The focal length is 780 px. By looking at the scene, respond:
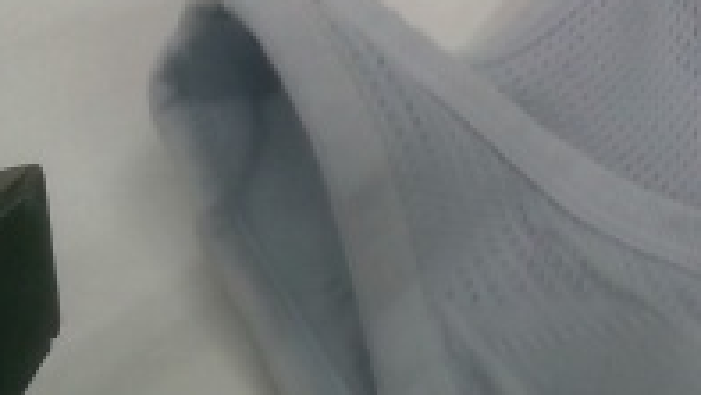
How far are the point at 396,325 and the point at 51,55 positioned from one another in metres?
0.09

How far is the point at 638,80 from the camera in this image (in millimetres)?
197

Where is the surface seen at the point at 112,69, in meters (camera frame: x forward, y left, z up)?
(0.162, 0.051, 0.027)

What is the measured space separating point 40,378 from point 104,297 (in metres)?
0.02

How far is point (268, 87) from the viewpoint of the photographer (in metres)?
0.16

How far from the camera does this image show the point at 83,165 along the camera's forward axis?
0.504 feet

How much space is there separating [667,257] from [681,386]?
2.7 cm

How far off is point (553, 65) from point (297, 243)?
8.1 centimetres

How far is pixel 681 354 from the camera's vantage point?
0.17 m

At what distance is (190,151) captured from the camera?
159 mm

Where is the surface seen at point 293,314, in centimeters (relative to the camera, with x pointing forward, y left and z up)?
(15.4, 1.1, -2.3)

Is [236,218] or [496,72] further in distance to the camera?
[496,72]

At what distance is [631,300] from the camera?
17.1 cm

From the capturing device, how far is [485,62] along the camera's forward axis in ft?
0.61

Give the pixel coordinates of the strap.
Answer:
(272, 62)

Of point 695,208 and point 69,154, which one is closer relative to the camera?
point 69,154

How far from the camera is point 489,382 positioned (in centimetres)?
15.8

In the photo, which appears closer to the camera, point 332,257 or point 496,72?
point 332,257
